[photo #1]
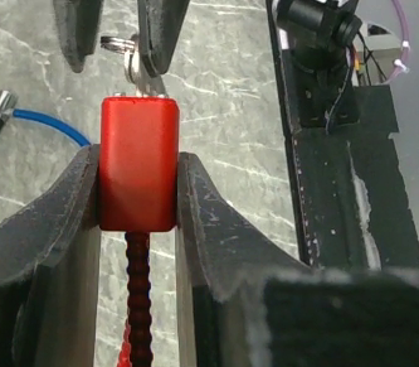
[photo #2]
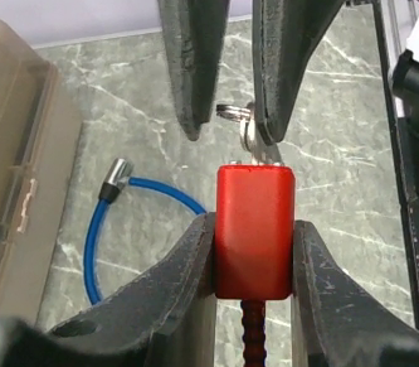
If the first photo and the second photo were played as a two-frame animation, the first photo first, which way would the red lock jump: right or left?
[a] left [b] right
b
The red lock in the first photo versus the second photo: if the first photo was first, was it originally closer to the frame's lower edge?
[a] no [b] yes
a
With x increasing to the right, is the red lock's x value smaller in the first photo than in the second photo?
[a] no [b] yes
b
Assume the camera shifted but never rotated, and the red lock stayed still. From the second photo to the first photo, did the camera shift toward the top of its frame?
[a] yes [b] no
b
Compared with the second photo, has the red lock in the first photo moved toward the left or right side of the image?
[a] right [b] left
b
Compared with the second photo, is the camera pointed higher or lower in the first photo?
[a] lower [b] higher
a
